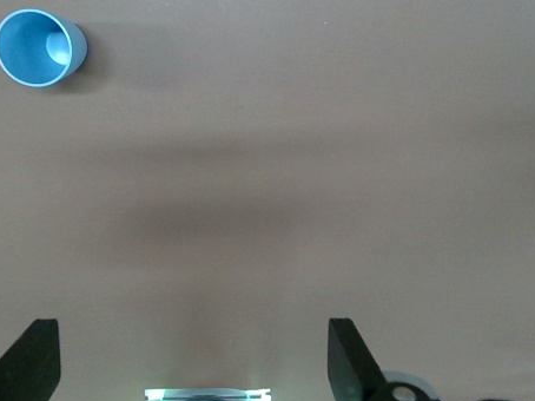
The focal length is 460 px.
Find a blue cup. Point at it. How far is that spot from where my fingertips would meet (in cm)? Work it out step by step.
Where the fingertips would meet: at (195, 328), depth ≈ 16.4 cm
Blue cup: at (40, 47), depth ≈ 55.2 cm
Ahead = object depth - fingertip depth = 55.2 - 16.4 = 38.8 cm
Right of the fingertips ≈ -21.2 cm
Down from the fingertips ≈ -19.4 cm
Distance = sqrt(ahead^2 + right^2 + down^2) = sqrt(38.8^2 + (-21.2)^2 + (-19.4)^2) = 48.3 cm
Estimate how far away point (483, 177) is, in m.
0.62
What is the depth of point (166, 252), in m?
0.65
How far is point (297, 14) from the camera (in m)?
0.56
